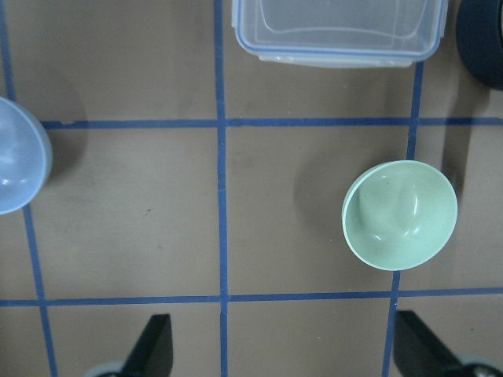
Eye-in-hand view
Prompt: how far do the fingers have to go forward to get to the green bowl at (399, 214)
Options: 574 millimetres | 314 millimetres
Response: 314 millimetres

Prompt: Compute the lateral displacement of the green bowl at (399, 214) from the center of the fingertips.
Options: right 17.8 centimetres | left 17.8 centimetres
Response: right 17.8 centimetres

